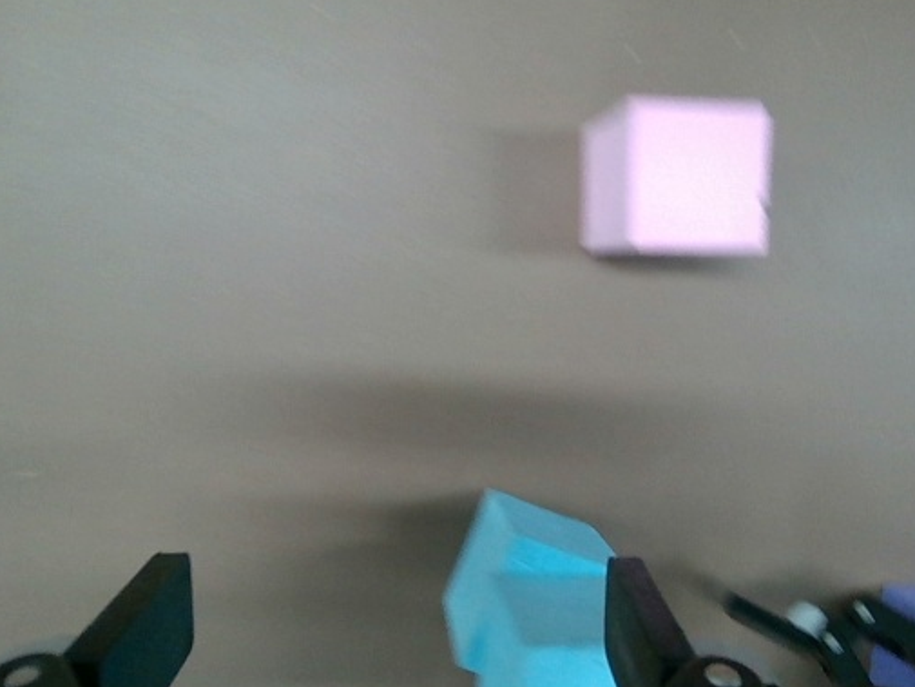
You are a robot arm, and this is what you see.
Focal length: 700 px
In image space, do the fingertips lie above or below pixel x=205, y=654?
above
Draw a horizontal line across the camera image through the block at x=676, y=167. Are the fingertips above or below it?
below
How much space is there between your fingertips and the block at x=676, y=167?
approximately 206 mm
